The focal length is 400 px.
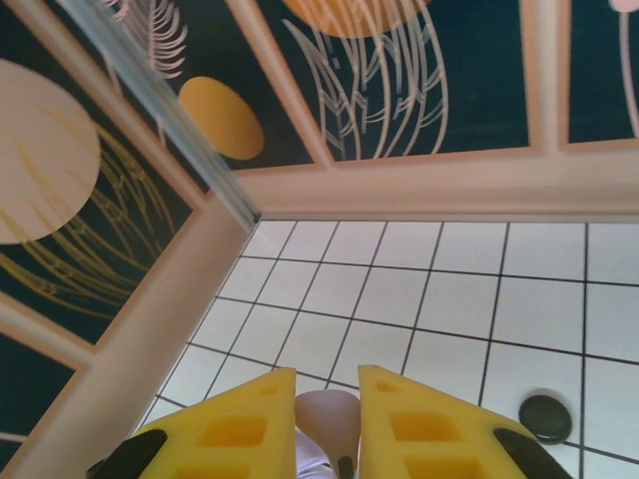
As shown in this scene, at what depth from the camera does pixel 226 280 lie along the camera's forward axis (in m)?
0.790

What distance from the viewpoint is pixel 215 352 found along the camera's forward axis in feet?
2.231

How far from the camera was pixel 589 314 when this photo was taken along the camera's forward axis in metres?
0.468

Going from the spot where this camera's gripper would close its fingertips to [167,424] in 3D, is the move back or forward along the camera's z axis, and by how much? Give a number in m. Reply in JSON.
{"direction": "back", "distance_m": 0.027}

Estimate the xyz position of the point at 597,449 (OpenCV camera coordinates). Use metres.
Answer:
(0.275, 0.204, 0.386)

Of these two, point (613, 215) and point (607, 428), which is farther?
point (613, 215)

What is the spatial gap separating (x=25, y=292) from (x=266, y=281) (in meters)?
0.370

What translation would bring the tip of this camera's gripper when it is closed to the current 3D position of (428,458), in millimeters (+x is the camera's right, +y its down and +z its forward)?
(14, -3, -36)

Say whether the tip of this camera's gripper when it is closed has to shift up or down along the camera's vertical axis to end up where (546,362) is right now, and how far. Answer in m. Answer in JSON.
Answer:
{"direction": "down", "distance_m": 0.104}

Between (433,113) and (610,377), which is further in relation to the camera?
(433,113)

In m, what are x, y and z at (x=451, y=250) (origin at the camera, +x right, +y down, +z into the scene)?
(0.205, 0.011, 0.609)

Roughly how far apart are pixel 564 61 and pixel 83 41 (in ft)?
2.228

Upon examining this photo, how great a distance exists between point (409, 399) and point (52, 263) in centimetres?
67.3

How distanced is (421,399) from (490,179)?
1.929 feet

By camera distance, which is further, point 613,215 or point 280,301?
point 280,301

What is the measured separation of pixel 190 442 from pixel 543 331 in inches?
20.27

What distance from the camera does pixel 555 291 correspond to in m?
0.502

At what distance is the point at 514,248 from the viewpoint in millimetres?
566

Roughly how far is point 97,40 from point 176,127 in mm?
180

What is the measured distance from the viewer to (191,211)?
0.801 m

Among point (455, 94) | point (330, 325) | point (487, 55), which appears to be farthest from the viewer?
point (330, 325)

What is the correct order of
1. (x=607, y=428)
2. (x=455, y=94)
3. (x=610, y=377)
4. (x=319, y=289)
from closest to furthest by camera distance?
(x=607, y=428)
(x=610, y=377)
(x=455, y=94)
(x=319, y=289)

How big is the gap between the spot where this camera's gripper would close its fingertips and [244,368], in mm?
577

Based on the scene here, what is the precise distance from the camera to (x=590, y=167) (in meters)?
0.515

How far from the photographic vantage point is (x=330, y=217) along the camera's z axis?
0.782m

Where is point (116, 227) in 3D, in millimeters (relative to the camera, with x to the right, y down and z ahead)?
(-349, -29, 674)

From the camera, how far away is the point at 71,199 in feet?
2.016
